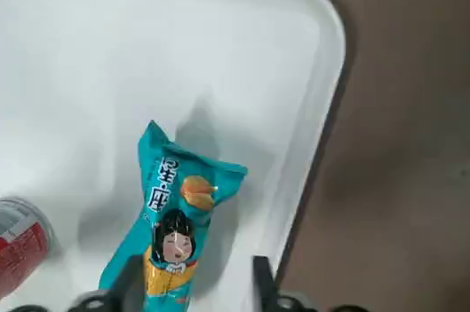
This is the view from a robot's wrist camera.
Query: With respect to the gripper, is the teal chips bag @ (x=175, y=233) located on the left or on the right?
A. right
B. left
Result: B.
